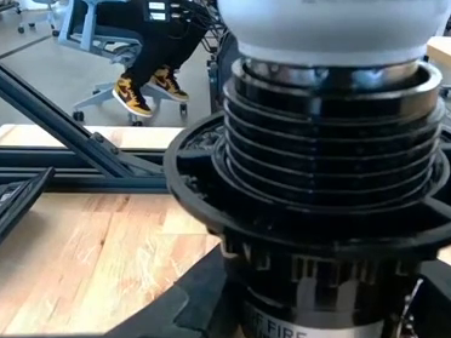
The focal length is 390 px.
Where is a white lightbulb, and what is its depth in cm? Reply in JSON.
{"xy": [332, 1], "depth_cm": 5.4}
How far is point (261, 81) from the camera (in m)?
0.06
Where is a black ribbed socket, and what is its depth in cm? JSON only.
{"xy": [326, 136], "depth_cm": 6.0}
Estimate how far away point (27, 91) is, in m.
0.33
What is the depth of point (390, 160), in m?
0.06
